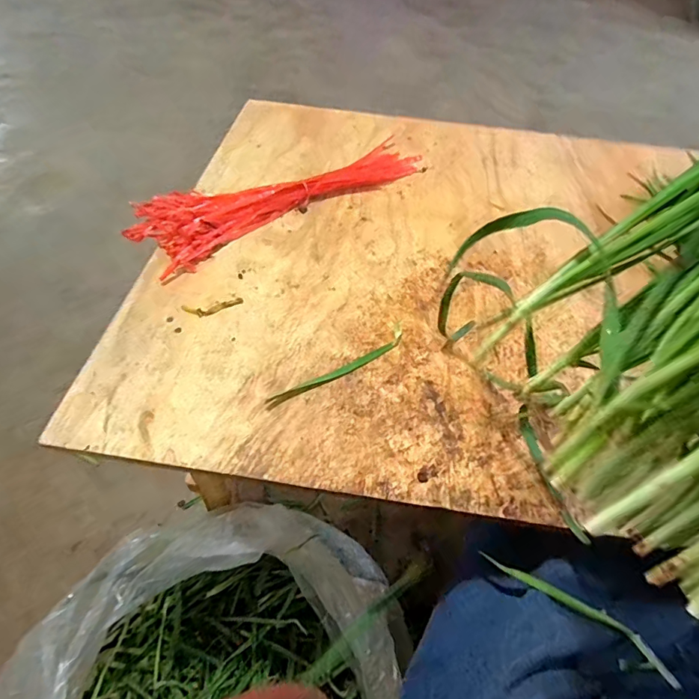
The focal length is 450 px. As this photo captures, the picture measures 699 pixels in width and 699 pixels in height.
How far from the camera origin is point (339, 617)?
0.449 m

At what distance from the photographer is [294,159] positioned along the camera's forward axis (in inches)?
24.63

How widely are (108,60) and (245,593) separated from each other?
210.9 centimetres

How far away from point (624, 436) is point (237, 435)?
27.8 cm

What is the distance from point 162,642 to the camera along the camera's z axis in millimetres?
618

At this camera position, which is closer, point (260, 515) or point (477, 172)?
point (260, 515)

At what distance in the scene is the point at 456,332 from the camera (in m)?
0.452

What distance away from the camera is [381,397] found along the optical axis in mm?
400

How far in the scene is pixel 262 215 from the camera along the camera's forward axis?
53.1 cm

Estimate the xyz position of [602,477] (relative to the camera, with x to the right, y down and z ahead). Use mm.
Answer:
(110, 56, 196)

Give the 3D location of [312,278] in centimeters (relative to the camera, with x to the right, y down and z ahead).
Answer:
(-4.0, -7.7, 48.5)

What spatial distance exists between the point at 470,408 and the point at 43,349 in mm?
1024

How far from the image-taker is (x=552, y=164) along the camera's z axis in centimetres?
65.1

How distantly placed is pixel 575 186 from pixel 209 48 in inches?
80.44

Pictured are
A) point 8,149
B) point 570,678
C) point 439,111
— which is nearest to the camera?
point 570,678

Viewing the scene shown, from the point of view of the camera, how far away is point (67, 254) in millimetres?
1206

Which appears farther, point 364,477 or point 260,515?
point 260,515

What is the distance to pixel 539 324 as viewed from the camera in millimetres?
468

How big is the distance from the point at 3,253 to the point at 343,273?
3.826 ft

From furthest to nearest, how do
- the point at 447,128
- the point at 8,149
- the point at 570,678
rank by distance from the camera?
the point at 8,149
the point at 447,128
the point at 570,678

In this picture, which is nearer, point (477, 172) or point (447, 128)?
point (477, 172)

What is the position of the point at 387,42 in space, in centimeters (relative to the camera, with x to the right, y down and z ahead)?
(19.8, -161.1, 236.3)

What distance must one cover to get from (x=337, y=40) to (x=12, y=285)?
2.154 meters
